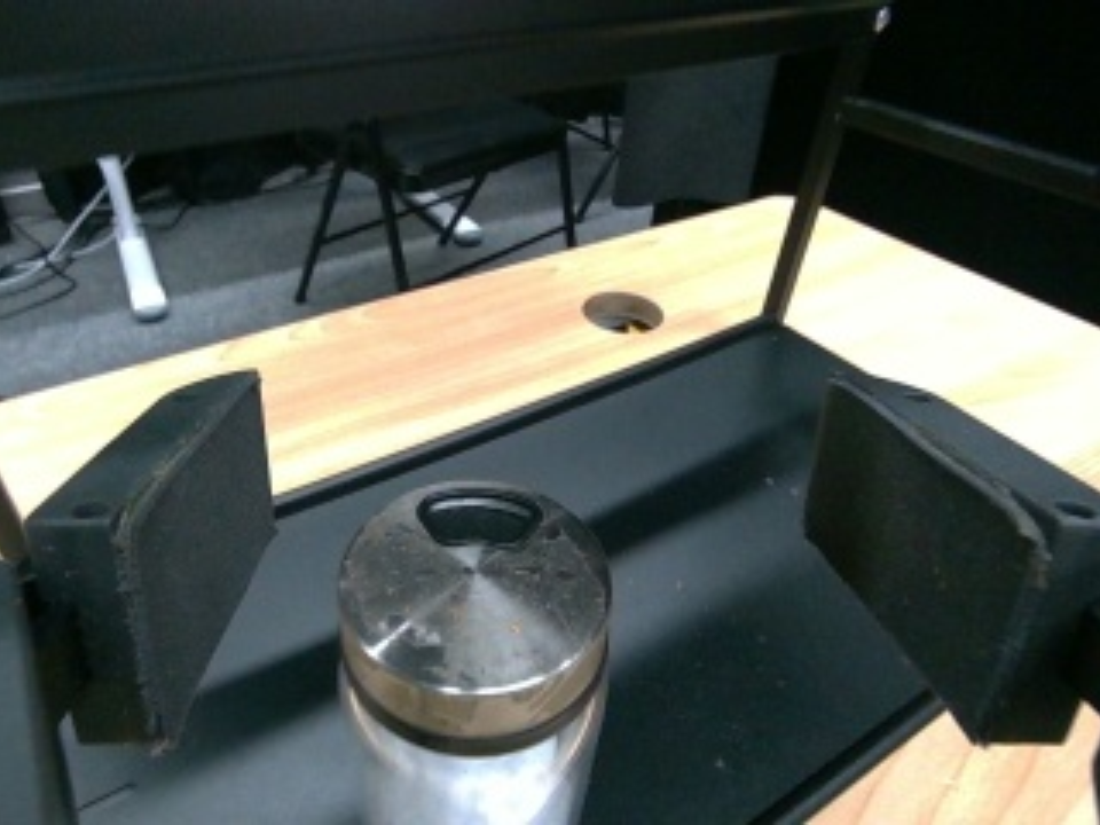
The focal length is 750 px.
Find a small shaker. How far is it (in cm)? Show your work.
Pixel: (476, 641)
Endpoints: (342, 653), (606, 653)
Apparent size = 606 − 342 = 264 px
Real size ≈ 4.9 cm
Depth = focal length × real size ÷ apparent size = 750 × 4.9 ÷ 264 = 13.9 cm
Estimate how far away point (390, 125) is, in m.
1.37
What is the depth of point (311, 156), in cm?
223.7
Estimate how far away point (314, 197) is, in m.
2.16
